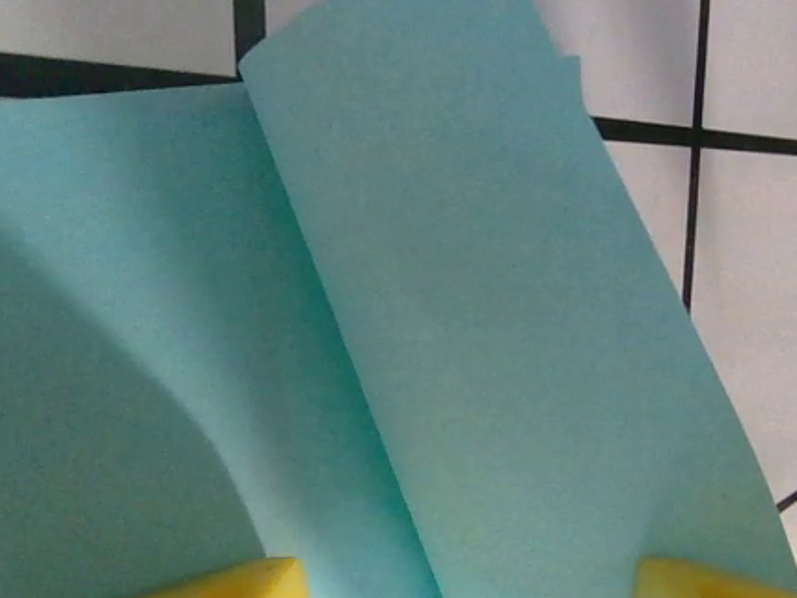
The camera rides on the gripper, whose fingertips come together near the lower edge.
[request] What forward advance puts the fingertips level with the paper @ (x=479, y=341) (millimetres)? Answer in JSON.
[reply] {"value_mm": 8}
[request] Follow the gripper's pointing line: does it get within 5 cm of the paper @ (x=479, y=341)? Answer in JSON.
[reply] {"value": true}
